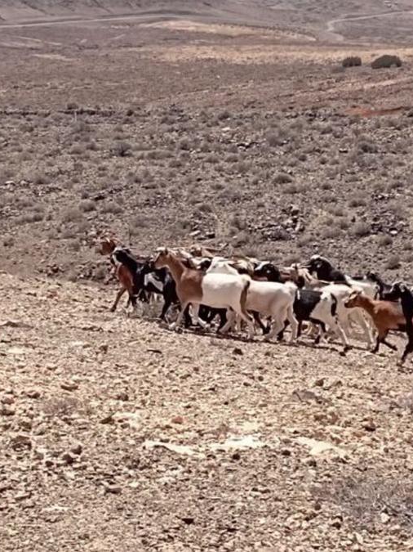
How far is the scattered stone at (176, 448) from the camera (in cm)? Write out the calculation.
Endpoints: (143, 443), (202, 453)
Real size ≈ 36.5 cm
Apparent size = sqrt((202 - 143)^2 + (453 - 443)^2) = 60 px
Focal length ≈ 1210 px
Depth = focal length * real size / apparent size = 1210 * 36.5 / 60 = 736.1 cm
